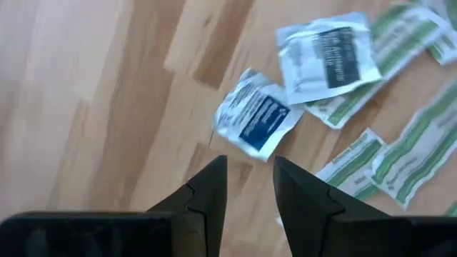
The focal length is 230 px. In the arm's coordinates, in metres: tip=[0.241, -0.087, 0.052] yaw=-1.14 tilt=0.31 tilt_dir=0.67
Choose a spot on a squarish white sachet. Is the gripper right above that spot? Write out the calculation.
Squarish white sachet: pixel (258, 118)
Spot straight below the gripper: (250, 153)
Error right in the picture ≈ 0.006 m
Error up in the picture ≈ 0.025 m
Picture right, in the arm's axes = (cos(yaw), sin(yaw)) = (cos(-1.14), sin(-1.14)) = (0.418, -0.909)
Picture up, in the arm's axes = (-sin(yaw), cos(yaw)) = (0.909, 0.418)
Move = error right × picture right + error up × picture up = 0.006 × (0.418, -0.909) + 0.025 × (0.909, 0.418) = (0.025, 0.005) m
Goal = tip + move = (0.241, -0.087) + (0.025, 0.005) = (0.266, -0.082) m
Distance to move = √(0.025² + 0.005²) = 0.025 m
Lined up (within 0.02 m)? 0.025 ≥ 0.02, so no
